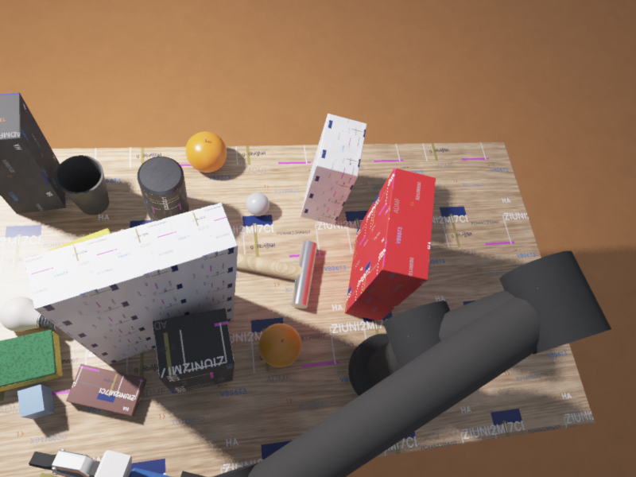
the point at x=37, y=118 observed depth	1558 mm.
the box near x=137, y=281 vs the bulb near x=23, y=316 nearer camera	The box.
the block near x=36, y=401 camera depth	643 mm.
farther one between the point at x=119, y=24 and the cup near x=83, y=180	The point at x=119, y=24.
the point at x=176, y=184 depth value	715 mm.
